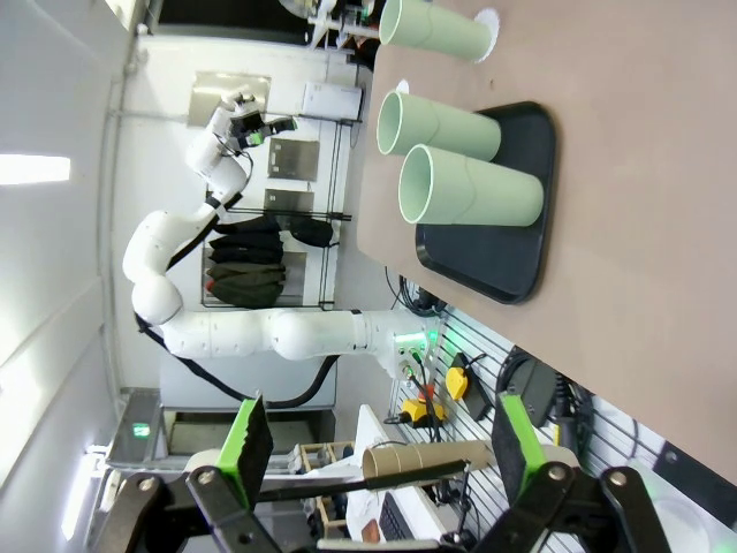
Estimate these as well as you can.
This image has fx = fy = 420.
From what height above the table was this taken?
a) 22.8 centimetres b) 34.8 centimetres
b
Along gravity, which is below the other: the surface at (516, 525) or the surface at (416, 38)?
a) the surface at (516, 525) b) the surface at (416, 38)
b
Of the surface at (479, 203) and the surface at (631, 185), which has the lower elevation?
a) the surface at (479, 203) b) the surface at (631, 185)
b
